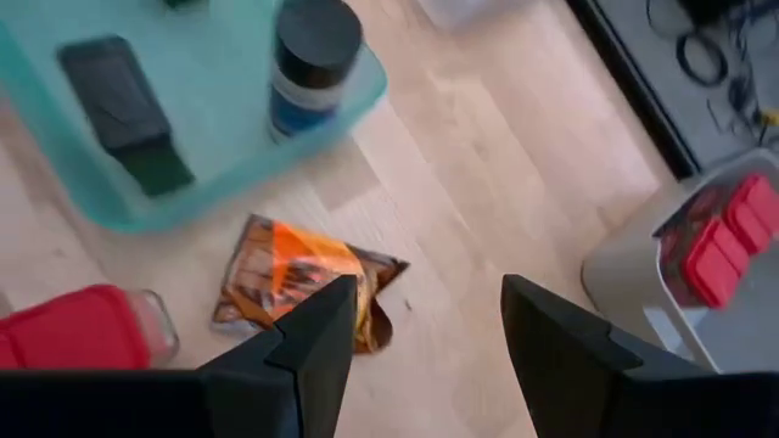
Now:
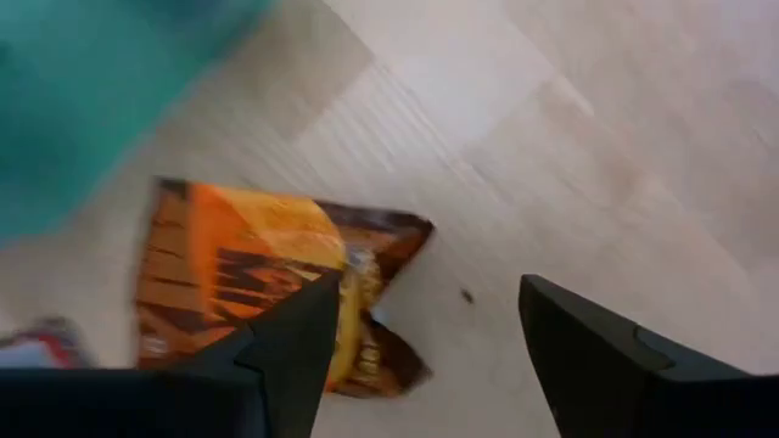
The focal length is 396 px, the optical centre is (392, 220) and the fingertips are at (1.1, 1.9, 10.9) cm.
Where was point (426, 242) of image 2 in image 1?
[400, 273]
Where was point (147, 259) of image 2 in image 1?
[239, 258]
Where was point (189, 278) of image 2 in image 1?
[266, 272]
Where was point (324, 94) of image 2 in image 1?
[352, 193]
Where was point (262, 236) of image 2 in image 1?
[314, 255]
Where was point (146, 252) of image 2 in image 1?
[238, 254]
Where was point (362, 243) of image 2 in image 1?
[370, 267]
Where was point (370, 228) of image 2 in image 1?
[374, 261]
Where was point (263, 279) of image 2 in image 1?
[314, 279]
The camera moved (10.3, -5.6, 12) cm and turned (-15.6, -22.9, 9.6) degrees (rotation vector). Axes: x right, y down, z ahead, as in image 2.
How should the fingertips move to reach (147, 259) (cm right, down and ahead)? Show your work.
Same point in image 1: (239, 258)
Lens distortion: small
Corrected for the turn = (239, 258) rotated by (15.6, 22.9, -9.6) degrees = (403, 160)
Disparity in x = 403 − 147 = 256 px
Pixels from centre = 403 − 392 = 11 px
Depth = (focal length × move right − pixels from centre × move ahead) / disparity = (396 × 10.3 − 11 × 12) / 256 = (4078.8 − 132) / 256 = 3946.8 / 256 = 15.4 cm
Right of the camera = (x − centre x) × depth / focal length = (147 − 392) × 15.4 / 396 = -9.5 cm
Down from the camera = (y − centre y) × depth / focal length = (259 − 220) × 15.4 / 396 = 1.5 cm
Offset = (right, down, depth) − fingertips = (-9.5, 1.5, 15.4) − (1.1, 1.9, 10.9) = (-10.6, -0.4, 4.5) cm
Would closing now pinch that exact spot? no
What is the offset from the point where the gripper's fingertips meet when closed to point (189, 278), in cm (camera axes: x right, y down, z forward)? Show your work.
Same point in image 1: (266, 272)
Lens distortion: small
Corrected for the turn = (266, 272) rotated by (15.6, 22.9, -9.6) degrees = (430, 169)
Disparity in x = 430 − 189 = 241 px
Pixels from centre = 430 − 392 = 38 px
Depth = (focal length × move right − pixels from centre × move ahead) / disparity = (396 × 10.3 − 38 × 12) / 241 = (4078.8 − 456) / 241 = 3622.8 / 241 = 15.0 cm
Right of the camera = (x − centre x) × depth / focal length = (189 − 392) × 15.0 / 396 = -7.7 cm
Down from the camera = (y − centre y) × depth / focal length = (278 − 220) × 15.0 / 396 = 2.2 cm
Offset = (right, down, depth) − fingertips = (-7.7, 2.2, 15.0) − (1.1, 1.9, 10.9) = (-8.8, 0.3, 4.1) cm
Would closing now pinch that exact spot? no
